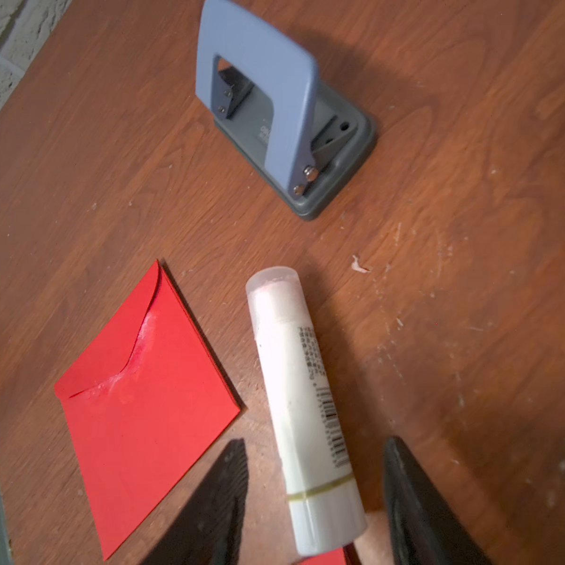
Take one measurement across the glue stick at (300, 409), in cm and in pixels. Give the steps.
Actual size ~ 2.4 cm
Edges: (271, 415), (333, 403)
Apparent size = sqrt((333 - 271)**2 + (415 - 403)**2) = 63 px
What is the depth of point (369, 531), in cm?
11.6
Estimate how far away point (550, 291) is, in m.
0.112
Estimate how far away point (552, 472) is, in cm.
10.0
